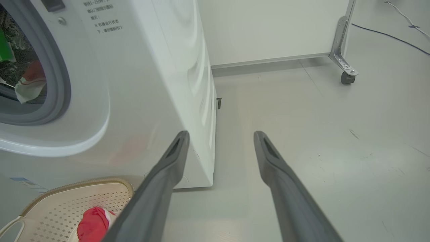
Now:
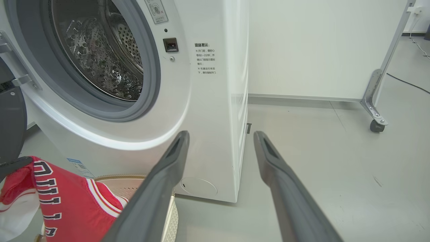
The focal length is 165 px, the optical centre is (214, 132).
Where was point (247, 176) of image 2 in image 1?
[222, 156]
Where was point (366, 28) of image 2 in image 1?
out of view
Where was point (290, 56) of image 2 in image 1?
[249, 14]
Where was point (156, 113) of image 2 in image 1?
[79, 104]
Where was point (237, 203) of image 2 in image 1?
[213, 186]
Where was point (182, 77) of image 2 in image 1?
[86, 45]
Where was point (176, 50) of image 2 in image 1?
[62, 6]
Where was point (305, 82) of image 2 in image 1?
[270, 42]
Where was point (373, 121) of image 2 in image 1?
[343, 73]
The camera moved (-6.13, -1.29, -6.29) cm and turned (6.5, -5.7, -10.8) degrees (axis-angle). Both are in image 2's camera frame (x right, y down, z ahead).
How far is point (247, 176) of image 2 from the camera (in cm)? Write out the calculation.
Same point in image 1: (222, 156)
Lens distortion: small
Corrected for the turn = (222, 156) rotated by (-6.5, 5.7, 10.8) degrees = (232, 178)
Parallax in x = 232 - 247 = -15 px
Pixels from centre = 232 - 214 = 18 px
Depth = (focal length * move right - pixels from centre * move ahead) / parallax = (165 * (-6.13) - 18 * (-6.29)) / (-15) = (-1011.45 - (-113.22)) / (-15) = -898.23 / (-15) = 59.9 cm
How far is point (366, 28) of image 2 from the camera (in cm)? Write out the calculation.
Same point in image 1: out of view, so can't triangulate
Depth by eye ≈ 60.6 cm
